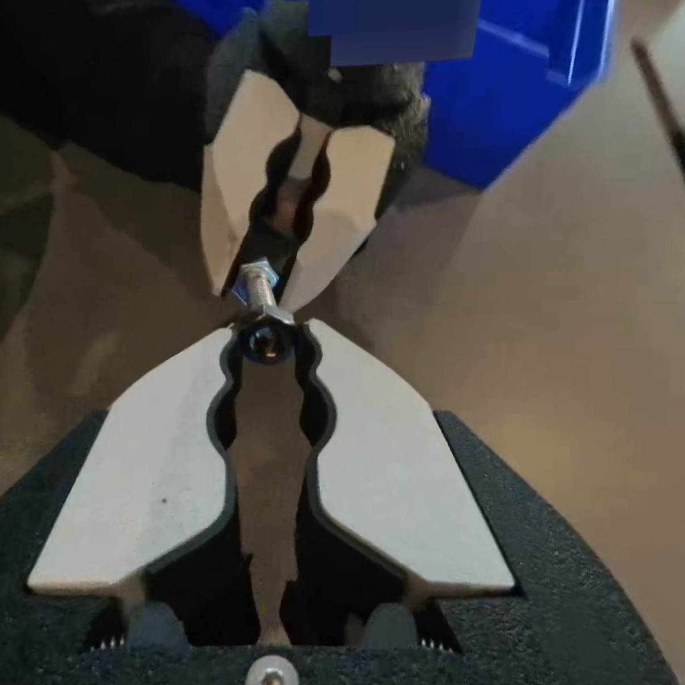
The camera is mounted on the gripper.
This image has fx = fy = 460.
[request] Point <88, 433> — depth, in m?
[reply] 0.080
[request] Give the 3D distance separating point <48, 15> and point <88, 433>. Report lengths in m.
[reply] 0.282
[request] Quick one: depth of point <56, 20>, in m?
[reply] 0.244
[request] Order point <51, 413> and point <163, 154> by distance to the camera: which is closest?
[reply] point <51, 413>
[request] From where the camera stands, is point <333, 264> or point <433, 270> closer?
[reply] point <333, 264>
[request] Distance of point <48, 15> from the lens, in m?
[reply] 0.243
